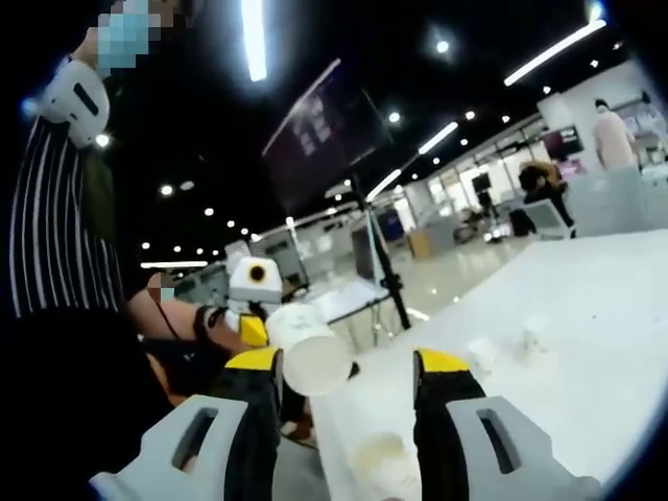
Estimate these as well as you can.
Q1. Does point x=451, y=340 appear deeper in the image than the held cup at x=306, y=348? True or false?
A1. true

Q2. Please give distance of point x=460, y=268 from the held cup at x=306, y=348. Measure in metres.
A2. 4.10 metres or so.

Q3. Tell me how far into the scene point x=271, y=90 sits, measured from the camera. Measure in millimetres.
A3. About 1874 millimetres from the camera.

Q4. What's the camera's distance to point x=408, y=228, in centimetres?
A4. Roughly 559 centimetres.

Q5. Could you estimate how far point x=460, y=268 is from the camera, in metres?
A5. Estimated at 3.65 metres.

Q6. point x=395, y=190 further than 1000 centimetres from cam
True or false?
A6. false

